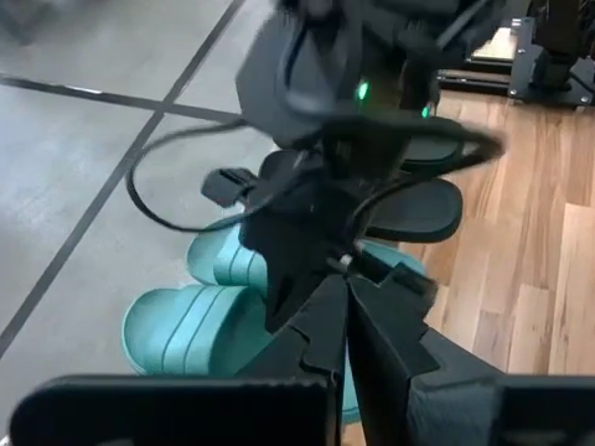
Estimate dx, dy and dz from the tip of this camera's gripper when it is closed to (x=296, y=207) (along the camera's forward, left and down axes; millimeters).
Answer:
(118, 15, -29)

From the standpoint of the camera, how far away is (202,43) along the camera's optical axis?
249.4 centimetres

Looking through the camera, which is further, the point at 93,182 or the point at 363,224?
the point at 93,182

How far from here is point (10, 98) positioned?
2594 millimetres

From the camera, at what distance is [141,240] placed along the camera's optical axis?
182.4 cm

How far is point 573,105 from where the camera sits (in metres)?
0.65

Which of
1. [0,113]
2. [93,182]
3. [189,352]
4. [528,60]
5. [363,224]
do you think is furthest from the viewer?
[0,113]

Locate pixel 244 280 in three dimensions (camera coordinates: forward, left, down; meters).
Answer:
(0.399, 0.051, 0.057)

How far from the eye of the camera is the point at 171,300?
41.4 cm

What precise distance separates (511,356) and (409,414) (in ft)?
1.72

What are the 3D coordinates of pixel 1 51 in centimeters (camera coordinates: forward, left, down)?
(290.8, 208.1, -121.1)

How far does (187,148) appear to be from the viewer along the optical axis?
207.4 centimetres

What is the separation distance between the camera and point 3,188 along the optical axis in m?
2.19

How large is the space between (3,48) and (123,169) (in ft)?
5.72

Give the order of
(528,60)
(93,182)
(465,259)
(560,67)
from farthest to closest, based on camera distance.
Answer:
(93,182) > (528,60) > (560,67) > (465,259)

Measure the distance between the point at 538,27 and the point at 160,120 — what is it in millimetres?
1983

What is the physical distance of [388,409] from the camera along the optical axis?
0.07m

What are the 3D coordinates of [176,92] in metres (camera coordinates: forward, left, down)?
(2.302, 0.680, -0.739)

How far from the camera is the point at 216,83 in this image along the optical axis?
2.28 meters

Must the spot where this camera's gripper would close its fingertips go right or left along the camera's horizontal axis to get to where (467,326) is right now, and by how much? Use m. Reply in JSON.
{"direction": "right", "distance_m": 0.213}

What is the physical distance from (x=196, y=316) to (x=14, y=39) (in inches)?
138.70

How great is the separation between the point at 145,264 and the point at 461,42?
175.9 centimetres

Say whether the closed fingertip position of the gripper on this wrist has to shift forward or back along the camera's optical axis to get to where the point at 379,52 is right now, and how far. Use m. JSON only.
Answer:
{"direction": "forward", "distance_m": 0.075}

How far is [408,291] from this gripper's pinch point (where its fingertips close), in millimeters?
156

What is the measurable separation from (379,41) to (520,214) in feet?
1.66

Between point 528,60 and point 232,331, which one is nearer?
point 232,331

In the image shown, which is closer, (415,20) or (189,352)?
(415,20)
